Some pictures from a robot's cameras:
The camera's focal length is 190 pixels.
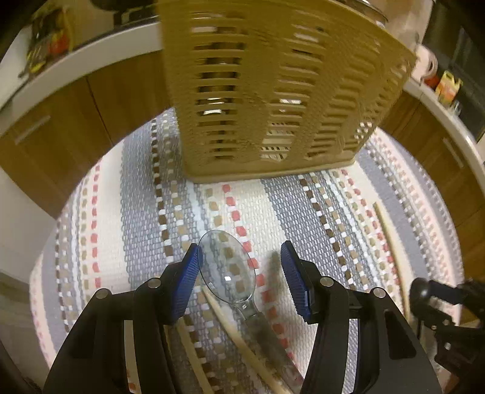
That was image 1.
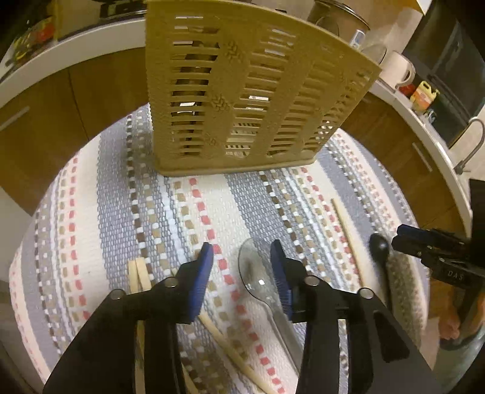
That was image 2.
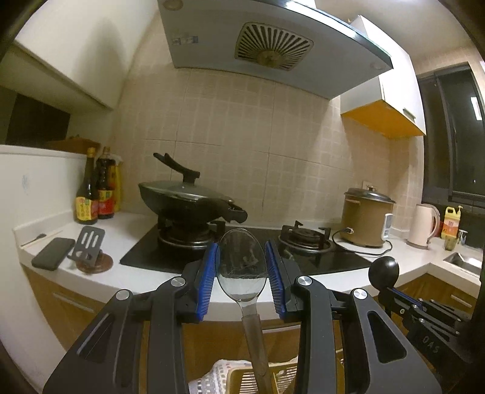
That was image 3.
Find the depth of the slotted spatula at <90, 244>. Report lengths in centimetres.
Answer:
Around 27.2 cm.
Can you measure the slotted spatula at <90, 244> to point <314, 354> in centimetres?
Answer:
Around 40.1 cm.
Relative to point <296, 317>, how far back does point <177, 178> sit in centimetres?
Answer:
Around 73.4 cm.
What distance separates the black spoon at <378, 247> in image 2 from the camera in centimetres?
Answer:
Around 17.1 cm.
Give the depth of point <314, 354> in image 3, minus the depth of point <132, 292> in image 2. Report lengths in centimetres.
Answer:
-6.4 cm.
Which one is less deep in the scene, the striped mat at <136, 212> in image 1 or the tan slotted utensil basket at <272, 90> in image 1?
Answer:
The tan slotted utensil basket.
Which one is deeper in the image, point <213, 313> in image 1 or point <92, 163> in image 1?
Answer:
Point <92, 163> in image 1.
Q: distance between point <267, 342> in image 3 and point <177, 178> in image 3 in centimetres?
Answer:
Around 71.8 cm.
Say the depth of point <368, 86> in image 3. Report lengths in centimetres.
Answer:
Around 65.1 cm.
